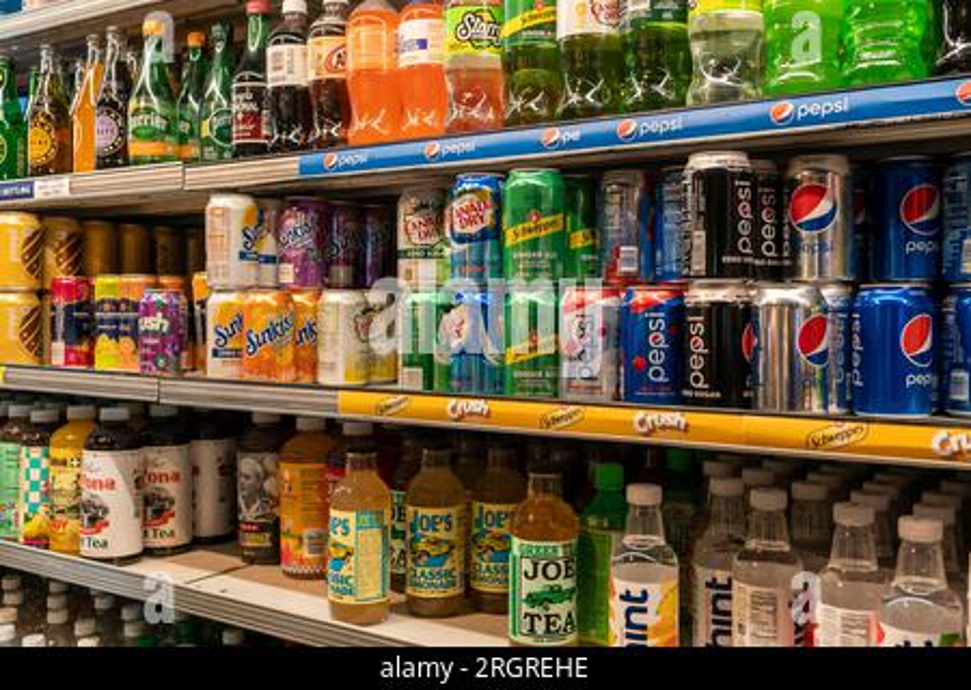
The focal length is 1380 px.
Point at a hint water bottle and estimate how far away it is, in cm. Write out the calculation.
Location: (764, 576)
Edge pixels: (760, 645), (769, 490)
Size in pixels = √((769 − 760)² + (645 − 490)²) = 155 px
True size ≈ 16.4 cm
Distance = focal length × true size ÷ size in pixels = 1380 × 16.4 ÷ 155 = 146.0 cm
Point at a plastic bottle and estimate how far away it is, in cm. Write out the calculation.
Location: (644, 576)
Edge pixels: (644, 484), (644, 645)
Size in pixels = 645 − 484 = 161 px
True size ≈ 17.5 cm
Distance = focal length × true size ÷ size in pixels = 1380 × 17.5 ÷ 161 = 150.0 cm
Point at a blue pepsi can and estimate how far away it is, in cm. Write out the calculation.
Location: (894, 350)
Edge pixels: (894, 285), (894, 415)
Size in pixels = 415 − 285 = 130 px
True size ≈ 12.7 cm
Distance = focal length × true size ÷ size in pixels = 1380 × 12.7 ÷ 130 = 134.8 cm
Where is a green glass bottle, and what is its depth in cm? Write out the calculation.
Location: (152, 106)
Edge pixels: (152, 162), (154, 20)
Size in pixels = √((154 − 152)² + (162 − 20)²) = 142 px
True size ≈ 20.3 cm
Distance = focal length × true size ÷ size in pixels = 1380 × 20.3 ÷ 142 = 197.3 cm
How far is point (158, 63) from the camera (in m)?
2.003
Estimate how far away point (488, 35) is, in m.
1.637
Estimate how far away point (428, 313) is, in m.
1.642
